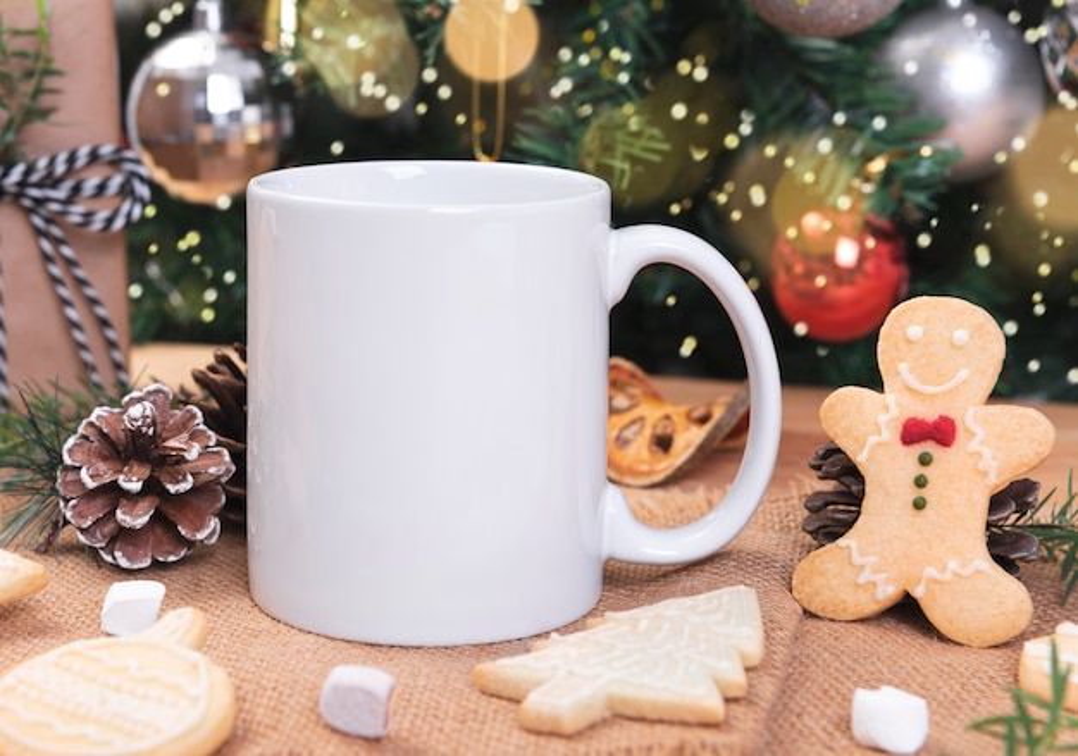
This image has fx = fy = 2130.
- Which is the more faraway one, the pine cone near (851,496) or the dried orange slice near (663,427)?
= dried orange slice
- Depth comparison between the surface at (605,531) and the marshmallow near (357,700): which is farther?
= surface at (605,531)
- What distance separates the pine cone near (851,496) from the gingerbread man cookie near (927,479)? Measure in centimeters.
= 2.9
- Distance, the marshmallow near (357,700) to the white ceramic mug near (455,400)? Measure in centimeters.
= 7.5
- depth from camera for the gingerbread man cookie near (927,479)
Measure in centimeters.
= 50.9
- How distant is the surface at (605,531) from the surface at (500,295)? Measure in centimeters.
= 7.5
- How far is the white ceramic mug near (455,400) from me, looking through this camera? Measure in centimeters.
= 48.1
